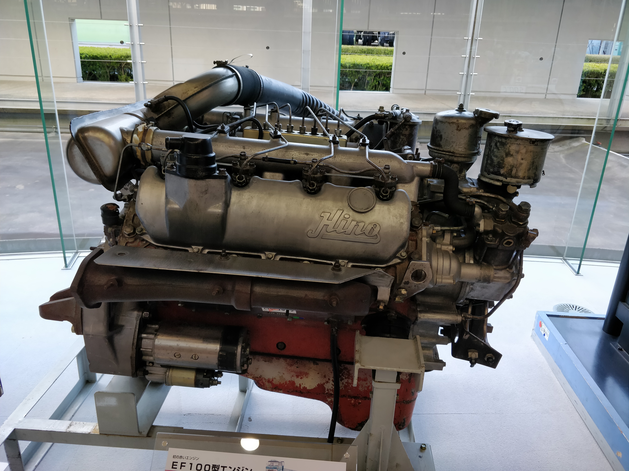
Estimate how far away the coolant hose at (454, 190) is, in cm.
113.1
